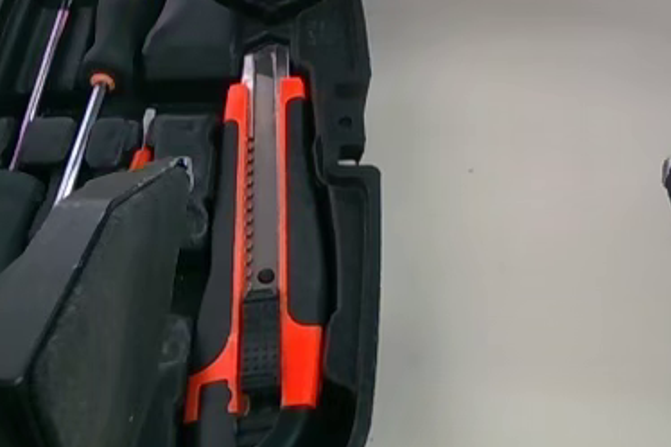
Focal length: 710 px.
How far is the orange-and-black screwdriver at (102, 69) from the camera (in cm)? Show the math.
Real size ~ 1.9 cm
Edges: (82, 61), (131, 80)
Apparent size = sqrt((131 - 82)**2 + (80 - 61)**2) = 53 px
Distance = focal length * real size / apparent size = 710 * 1.9 / 53 = 25.5 cm
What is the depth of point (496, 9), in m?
0.32
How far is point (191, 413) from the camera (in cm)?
19.2
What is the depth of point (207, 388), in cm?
19.5
